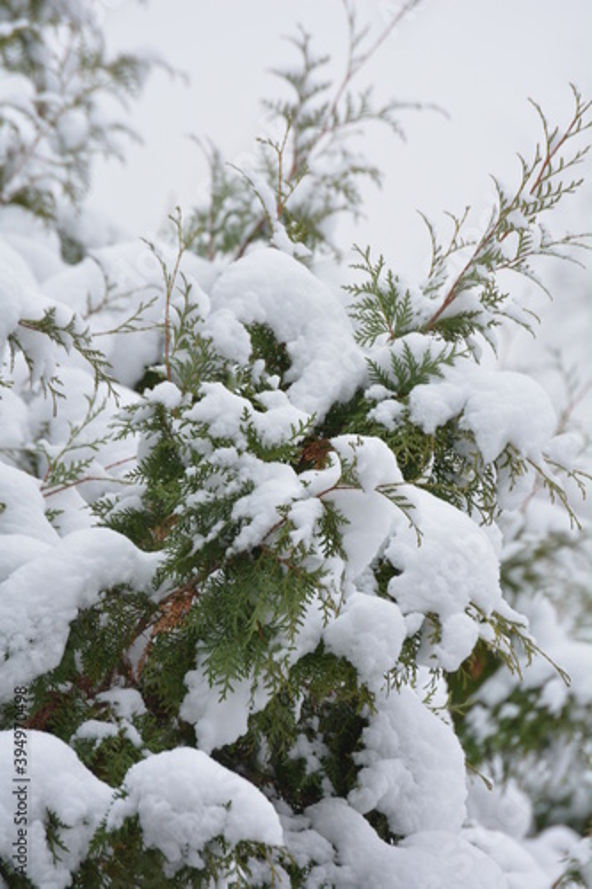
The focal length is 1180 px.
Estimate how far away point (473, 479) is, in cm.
85.8
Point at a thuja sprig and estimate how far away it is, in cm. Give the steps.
Position in the image: (512, 228)
Opposite edges: (440, 329), (591, 104)
Span in pixels = sqrt((591 - 440)^2 + (329 - 104)^2) = 271 px
True span ≈ 20.0 cm
Distance = focal length * true span / span in pixels = 1180 * 20.0 / 271 = 87.1 cm
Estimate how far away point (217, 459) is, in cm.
74.5
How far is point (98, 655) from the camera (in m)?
0.800
